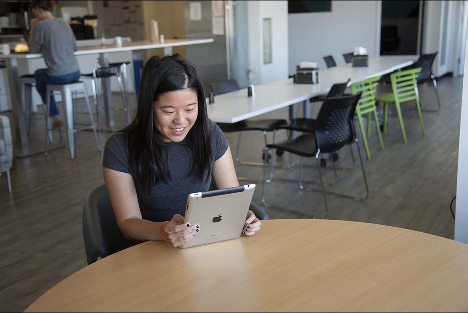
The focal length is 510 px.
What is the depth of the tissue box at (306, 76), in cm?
519.5
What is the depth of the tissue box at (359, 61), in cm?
652.9
